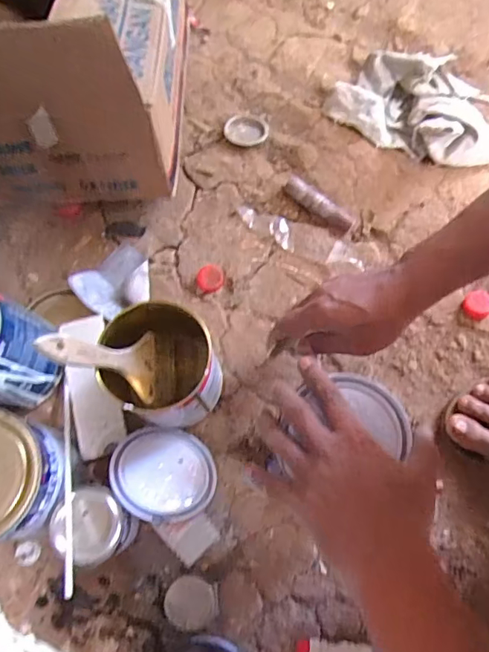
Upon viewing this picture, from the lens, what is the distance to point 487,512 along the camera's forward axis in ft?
1.650

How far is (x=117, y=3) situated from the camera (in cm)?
55.2

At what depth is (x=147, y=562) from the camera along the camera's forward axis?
19.51 inches

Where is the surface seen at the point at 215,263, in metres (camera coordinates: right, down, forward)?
(-0.035, -0.076, 0.604)

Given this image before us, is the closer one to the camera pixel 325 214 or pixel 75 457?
pixel 75 457

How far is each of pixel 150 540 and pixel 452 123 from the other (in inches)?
23.22

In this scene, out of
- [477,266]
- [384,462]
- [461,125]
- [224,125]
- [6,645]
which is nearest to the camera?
[6,645]

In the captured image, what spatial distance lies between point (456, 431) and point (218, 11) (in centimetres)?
71.5

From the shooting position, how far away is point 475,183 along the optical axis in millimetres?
636

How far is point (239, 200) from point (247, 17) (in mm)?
349

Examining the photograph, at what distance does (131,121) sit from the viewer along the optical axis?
494mm

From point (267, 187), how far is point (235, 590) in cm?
46.4

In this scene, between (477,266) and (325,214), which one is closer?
(477,266)

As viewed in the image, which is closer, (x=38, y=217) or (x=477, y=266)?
(x=477, y=266)

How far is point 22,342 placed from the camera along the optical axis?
0.475 m

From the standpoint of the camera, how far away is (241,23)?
76.1cm

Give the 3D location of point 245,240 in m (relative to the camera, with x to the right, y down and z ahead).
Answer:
(0.001, -0.106, 0.614)

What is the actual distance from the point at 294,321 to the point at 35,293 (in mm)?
326

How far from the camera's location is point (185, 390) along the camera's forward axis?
0.533 meters

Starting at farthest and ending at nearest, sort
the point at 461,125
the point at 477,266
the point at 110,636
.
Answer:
the point at 461,125, the point at 110,636, the point at 477,266

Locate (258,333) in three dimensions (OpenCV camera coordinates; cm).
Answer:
(1.7, 0.8, 57.3)

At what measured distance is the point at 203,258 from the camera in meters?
0.606

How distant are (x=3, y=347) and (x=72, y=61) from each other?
25.5 cm
